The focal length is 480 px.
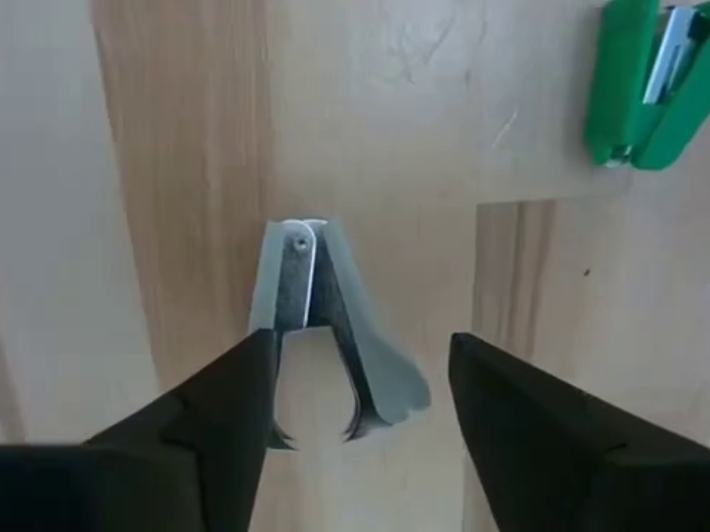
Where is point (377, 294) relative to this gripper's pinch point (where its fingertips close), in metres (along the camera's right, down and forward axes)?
(0.003, -0.011, 0.020)

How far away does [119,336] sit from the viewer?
4.73 inches

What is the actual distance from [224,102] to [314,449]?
3.90 inches

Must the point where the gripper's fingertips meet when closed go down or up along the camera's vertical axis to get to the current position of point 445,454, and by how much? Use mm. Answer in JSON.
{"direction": "down", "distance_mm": 39}

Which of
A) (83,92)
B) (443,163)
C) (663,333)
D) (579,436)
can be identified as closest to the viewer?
(579,436)

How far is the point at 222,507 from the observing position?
0.067 m

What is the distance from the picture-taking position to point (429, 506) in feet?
0.509

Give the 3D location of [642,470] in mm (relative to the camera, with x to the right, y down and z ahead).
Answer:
(30, 22, 53)

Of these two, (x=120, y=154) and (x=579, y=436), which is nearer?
(x=579, y=436)

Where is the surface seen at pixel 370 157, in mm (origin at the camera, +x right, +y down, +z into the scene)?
(4, -27, 119)

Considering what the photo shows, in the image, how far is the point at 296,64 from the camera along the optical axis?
10.9cm

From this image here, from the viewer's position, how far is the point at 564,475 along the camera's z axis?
66 mm

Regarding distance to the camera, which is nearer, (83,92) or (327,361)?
(83,92)

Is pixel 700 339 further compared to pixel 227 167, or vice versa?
pixel 700 339

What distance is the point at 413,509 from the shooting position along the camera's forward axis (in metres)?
0.154

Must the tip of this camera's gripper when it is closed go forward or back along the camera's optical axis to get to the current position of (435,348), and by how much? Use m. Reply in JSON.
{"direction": "forward", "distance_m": 0.028}

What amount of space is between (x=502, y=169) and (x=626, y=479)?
0.086 metres

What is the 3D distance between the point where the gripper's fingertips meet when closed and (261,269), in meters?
0.031

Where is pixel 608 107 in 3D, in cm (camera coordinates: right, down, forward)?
(6.1, -3.8, 12.0)

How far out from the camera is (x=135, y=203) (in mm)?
111

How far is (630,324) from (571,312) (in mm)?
20

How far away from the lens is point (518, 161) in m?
0.126

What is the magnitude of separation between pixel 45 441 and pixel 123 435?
0.298 feet

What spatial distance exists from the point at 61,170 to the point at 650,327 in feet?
0.545

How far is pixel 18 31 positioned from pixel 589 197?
14.2 cm

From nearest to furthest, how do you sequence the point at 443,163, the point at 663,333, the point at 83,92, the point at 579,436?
the point at 579,436
the point at 83,92
the point at 443,163
the point at 663,333

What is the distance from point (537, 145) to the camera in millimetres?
126
